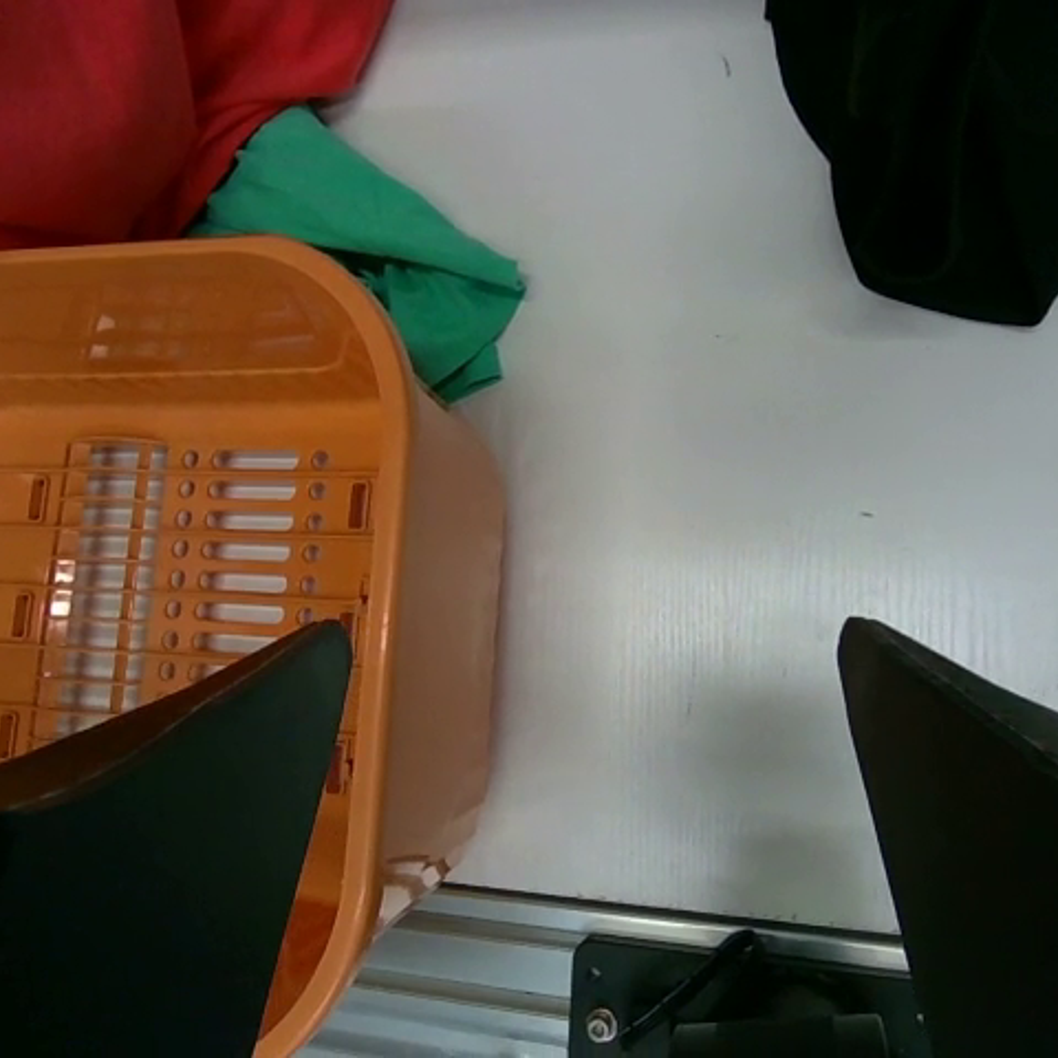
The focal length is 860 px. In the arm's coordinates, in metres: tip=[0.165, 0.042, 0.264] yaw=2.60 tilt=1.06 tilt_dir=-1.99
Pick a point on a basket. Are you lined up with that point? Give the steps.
Basket: pixel (170, 452)
Spot straight below the gripper: (714, 666)
Offset right in the picture ≈ -0.283 m
Offset up in the picture ≈ 0.113 m
Picture right, in the arm's axes = (cos(yaw), sin(yaw)) = (cos(2.60), sin(2.60)) = (-0.857, 0.516)
Picture up, in the arm's axes = (-sin(yaw), cos(yaw)) = (-0.516, -0.857)
Move = offset right × picture right + offset up × picture up = -0.283 × (-0.857, 0.516) + 0.113 × (-0.516, -0.857) = (0.184, -0.243) m
Target = tip + move = (0.165, 0.042) + (0.184, -0.243) = (0.349, -0.201) m
Length of the move = √(0.184² + (-0.243)²) = 0.305 m
Lined up (within 0.02 m)? 0.305 ≥ 0.02, so no
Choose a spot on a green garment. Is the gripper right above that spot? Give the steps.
Green garment: pixel (450, 292)
Spot straight below the gripper: (714, 666)
Offset right in the picture ≈ -0.124 m
Offset up in the picture ≈ 0.185 m
Picture right, in the arm's axes = (cos(yaw), sin(yaw)) = (cos(2.60), sin(2.60)) = (-0.857, 0.516)
Picture up, in the arm's axes = (-sin(yaw), cos(yaw)) = (-0.516, -0.857)
Move = offset right × picture right + offset up × picture up = -0.124 × (-0.857, 0.516) + 0.185 × (-0.516, -0.857) = (0.011, -0.223) m
Target = tip + move = (0.165, 0.042) + (0.011, -0.223) = (0.176, -0.181) m
Length of the move = √(0.011² + (-0.223)²) = 0.223 m
Lined up (within 0.02 m)? 0.223 ≥ 0.02, so no
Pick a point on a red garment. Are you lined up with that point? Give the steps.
Red garment: pixel (54, 122)
Spot straight below the gripper: (714, 666)
Offset right in the picture ≈ -0.241 m
Offset up in the picture ≈ 0.211 m
Picture right, in the arm's axes = (cos(yaw), sin(yaw)) = (cos(2.60), sin(2.60)) = (-0.857, 0.516)
Picture up, in the arm's axes = (-sin(yaw), cos(yaw)) = (-0.516, -0.857)
Move = offset right × picture right + offset up × picture up = -0.241 × (-0.857, 0.516) + 0.211 × (-0.516, -0.857) = (0.098, -0.305) m
Target = tip + move = (0.165, 0.042) + (0.098, -0.305) = (0.263, -0.263) m
Length of the move = √(0.098² + (-0.305)²) = 0.320 m
Lined up (within 0.02 m)? 0.320 ≥ 0.02, so no
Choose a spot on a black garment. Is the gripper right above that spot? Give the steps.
Black garment: pixel (944, 109)
Spot straight below the gripper: (714, 666)
Offset right in the picture ≈ 0.086 m
Offset up in the picture ≈ 0.161 m
Picture right, in the arm's axes = (cos(yaw), sin(yaw)) = (cos(2.60), sin(2.60)) = (-0.857, 0.516)
Picture up, in the arm's axes = (-sin(yaw), cos(yaw)) = (-0.516, -0.857)
Move = offset right × picture right + offset up × picture up = 0.086 × (-0.857, 0.516) + 0.161 × (-0.516, -0.857) = (-0.157, -0.094) m
Target = tip + move = (0.165, 0.042) + (-0.157, -0.094) = (0.008, -0.052) m
Length of the move = √((-0.157)² + (-0.094)²) = 0.183 m
Lined up (within 0.02 m)? 0.183 ≥ 0.02, so no
